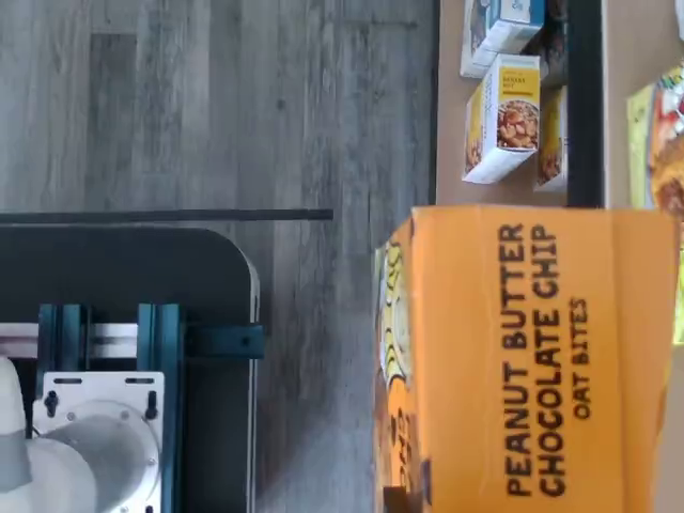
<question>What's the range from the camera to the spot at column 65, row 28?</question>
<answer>Around 45.3 inches.</answer>
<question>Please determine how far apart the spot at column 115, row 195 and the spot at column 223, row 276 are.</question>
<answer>Around 17.6 inches.</answer>
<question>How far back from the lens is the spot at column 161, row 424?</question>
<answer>Around 27.3 inches.</answer>
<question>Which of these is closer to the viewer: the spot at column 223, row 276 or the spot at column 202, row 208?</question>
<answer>The spot at column 223, row 276.</answer>
